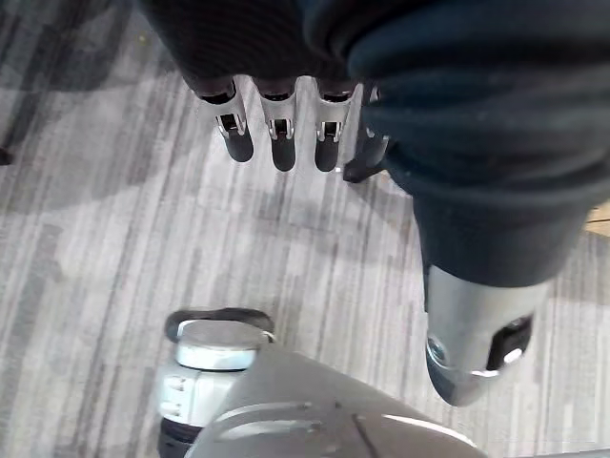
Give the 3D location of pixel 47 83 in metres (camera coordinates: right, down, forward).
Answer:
(-0.509, -0.296, 0.547)

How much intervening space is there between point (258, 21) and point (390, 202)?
2.079 feet

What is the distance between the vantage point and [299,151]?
0.632 metres

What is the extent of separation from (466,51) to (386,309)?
631 millimetres

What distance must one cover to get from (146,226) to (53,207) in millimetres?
166

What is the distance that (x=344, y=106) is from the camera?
0.494 feet

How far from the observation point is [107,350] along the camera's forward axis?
527 mm

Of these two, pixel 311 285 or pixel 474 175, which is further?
pixel 311 285

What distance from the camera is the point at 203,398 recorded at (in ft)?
0.884

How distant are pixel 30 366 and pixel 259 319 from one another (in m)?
0.404

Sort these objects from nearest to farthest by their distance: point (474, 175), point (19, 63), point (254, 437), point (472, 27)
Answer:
point (472, 27) → point (474, 175) → point (254, 437) → point (19, 63)

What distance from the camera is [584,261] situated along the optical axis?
0.778m

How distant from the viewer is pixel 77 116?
55.2 centimetres

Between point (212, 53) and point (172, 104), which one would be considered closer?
point (212, 53)

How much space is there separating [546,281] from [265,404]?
0.151 meters

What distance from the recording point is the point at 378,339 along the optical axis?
0.630 meters

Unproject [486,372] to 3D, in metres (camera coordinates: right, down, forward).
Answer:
(0.078, 0.060, 0.130)

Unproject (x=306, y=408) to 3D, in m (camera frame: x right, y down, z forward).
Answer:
(-0.004, 0.095, 0.162)

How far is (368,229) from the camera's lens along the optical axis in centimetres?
64.9

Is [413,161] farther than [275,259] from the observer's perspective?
No

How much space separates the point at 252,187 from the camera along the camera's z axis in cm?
60.0

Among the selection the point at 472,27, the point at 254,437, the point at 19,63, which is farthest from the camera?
the point at 19,63

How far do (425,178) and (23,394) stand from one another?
73.4cm
